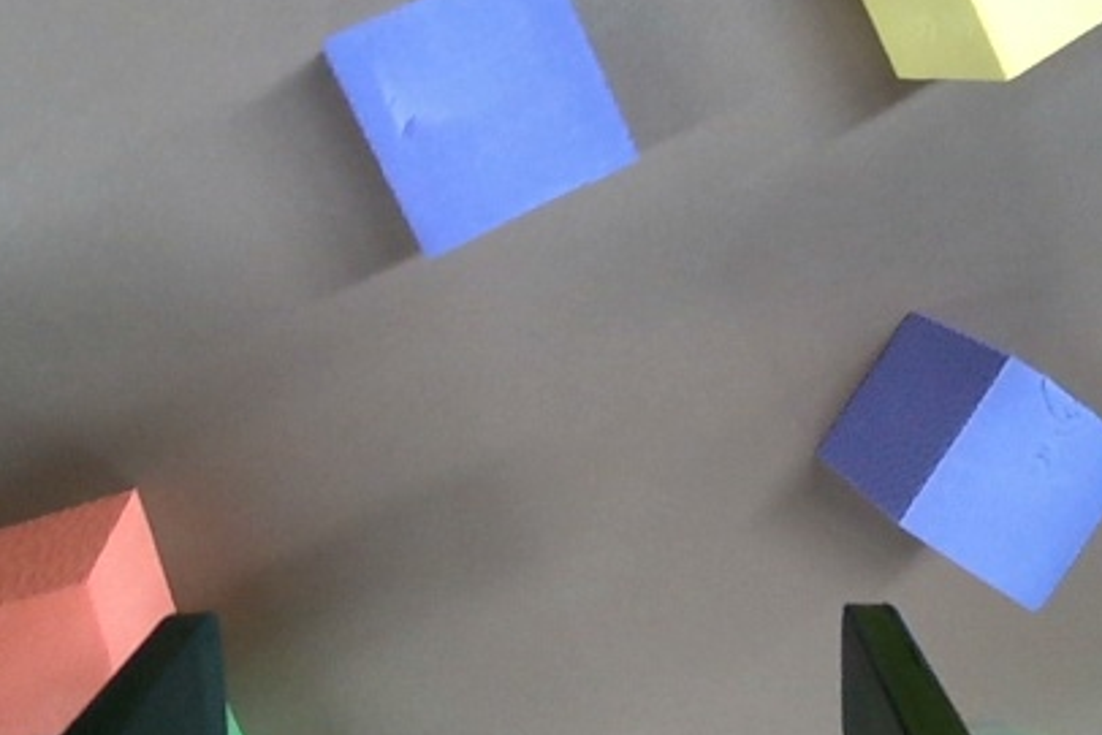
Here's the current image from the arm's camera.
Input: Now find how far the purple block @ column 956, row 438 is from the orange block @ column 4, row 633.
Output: About 259 mm.
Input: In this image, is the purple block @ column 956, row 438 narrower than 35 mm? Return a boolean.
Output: False
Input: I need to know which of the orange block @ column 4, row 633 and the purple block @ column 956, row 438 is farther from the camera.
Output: The purple block.
